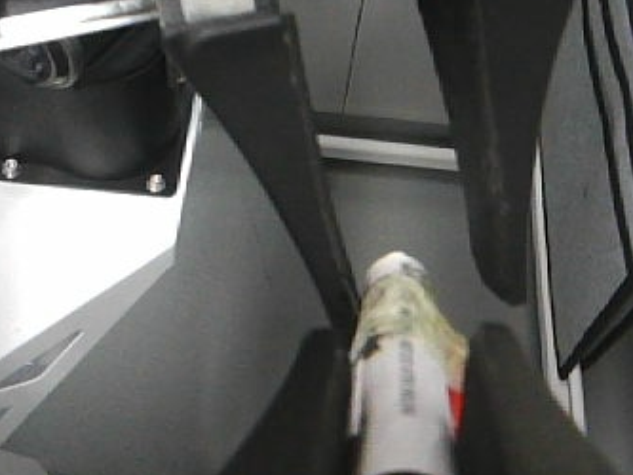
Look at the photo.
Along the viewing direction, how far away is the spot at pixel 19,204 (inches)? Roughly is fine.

19 inches

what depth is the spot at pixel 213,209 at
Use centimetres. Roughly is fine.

130 centimetres

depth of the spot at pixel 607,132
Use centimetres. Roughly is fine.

68 centimetres

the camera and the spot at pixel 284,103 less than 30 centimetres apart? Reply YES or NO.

YES

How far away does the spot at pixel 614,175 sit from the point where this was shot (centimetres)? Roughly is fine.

65 centimetres

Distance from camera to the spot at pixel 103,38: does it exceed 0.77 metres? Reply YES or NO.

NO

